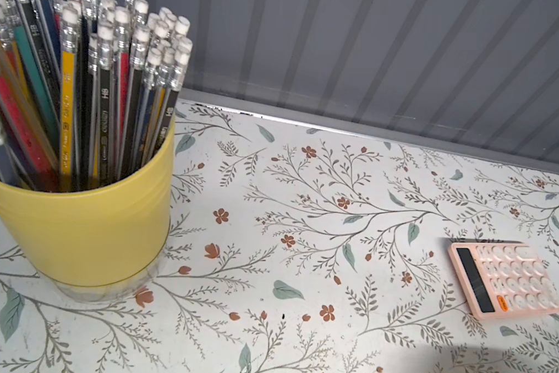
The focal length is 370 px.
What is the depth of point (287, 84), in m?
0.475
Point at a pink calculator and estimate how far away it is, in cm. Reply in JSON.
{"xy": [504, 279], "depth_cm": 42.4}
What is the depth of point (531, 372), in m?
0.392
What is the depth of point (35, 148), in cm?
20.9
